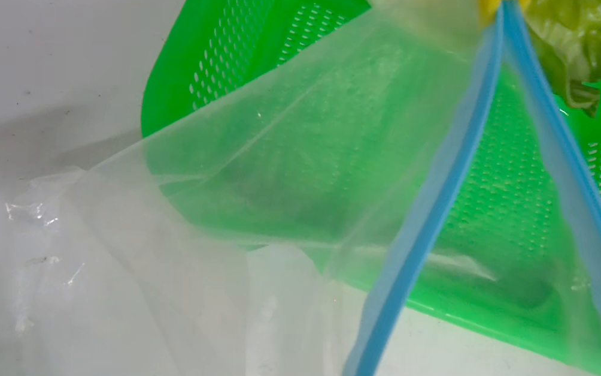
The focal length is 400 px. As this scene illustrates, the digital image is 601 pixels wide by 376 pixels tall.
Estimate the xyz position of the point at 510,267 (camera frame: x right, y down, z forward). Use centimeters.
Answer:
(18.3, 6.4, 33.0)

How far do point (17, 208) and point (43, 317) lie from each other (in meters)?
0.070

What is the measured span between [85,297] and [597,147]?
0.437 m

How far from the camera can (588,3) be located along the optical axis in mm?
187

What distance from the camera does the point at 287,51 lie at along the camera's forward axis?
34.4 centimetres

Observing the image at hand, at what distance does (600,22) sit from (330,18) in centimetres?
21.8

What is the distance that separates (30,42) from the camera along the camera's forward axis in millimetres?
314

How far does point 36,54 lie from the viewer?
31.3 cm

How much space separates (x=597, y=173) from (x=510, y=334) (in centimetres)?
21.2

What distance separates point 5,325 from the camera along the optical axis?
0.269 meters

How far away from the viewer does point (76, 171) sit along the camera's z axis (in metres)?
0.296

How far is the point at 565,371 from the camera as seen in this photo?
1.057ft

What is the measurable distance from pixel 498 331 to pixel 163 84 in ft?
0.733

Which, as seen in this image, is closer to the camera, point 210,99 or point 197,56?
point 197,56

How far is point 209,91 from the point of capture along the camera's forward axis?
10.39 inches

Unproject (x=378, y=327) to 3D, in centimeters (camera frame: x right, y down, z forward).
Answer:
(1.9, 3.0, 9.1)

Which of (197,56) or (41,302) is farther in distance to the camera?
(41,302)

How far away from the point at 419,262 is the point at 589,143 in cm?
36.6

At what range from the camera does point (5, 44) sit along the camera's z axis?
1.020 ft

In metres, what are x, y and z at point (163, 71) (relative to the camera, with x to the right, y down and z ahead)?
(-0.070, -0.057, 0.221)
